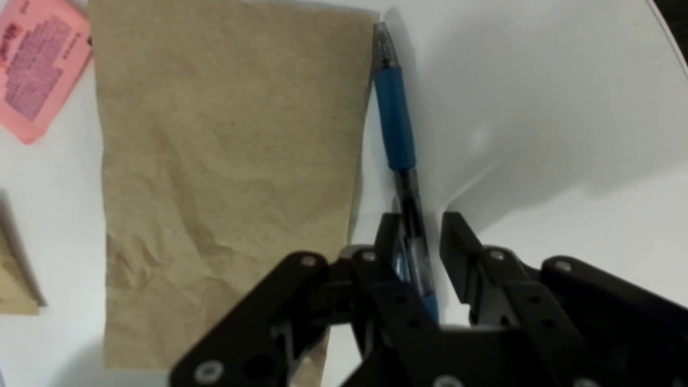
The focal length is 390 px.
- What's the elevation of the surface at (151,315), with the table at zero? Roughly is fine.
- about 0.02 metres
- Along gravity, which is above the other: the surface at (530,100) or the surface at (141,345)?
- the surface at (141,345)
